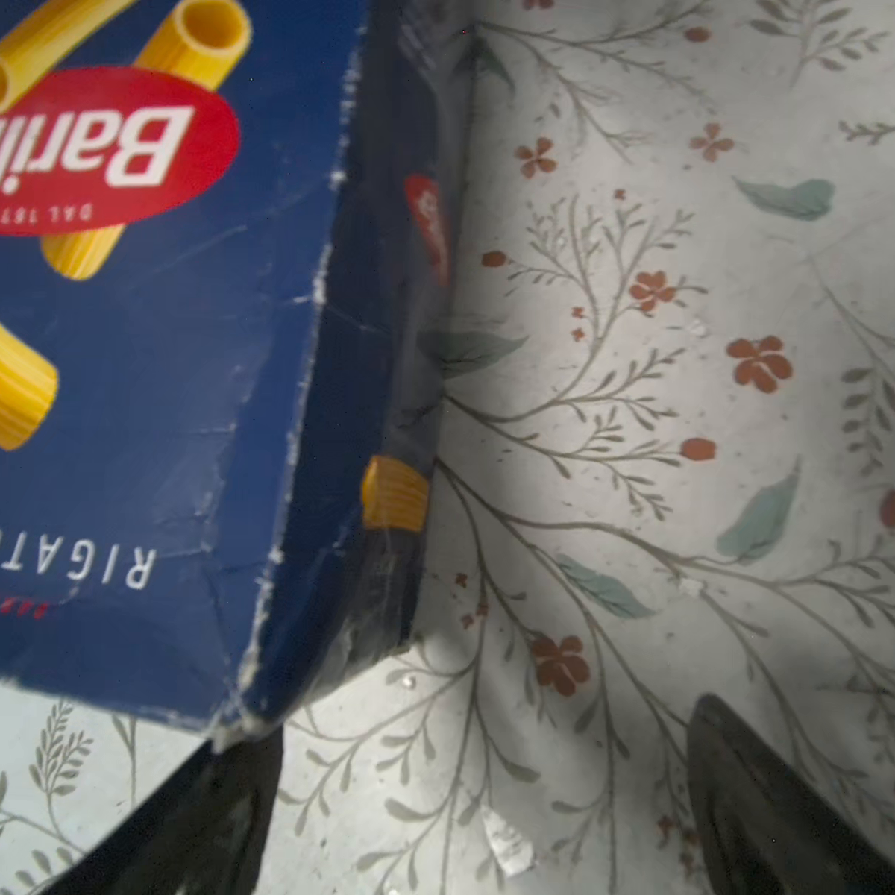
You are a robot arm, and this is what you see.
In the gripper's forward direction, the gap from the tips to the wide Barilla box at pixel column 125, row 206 measures 0.046 m.
With respect to the gripper tips, the lateral displacement of the wide Barilla box is 0.069 m to the left.
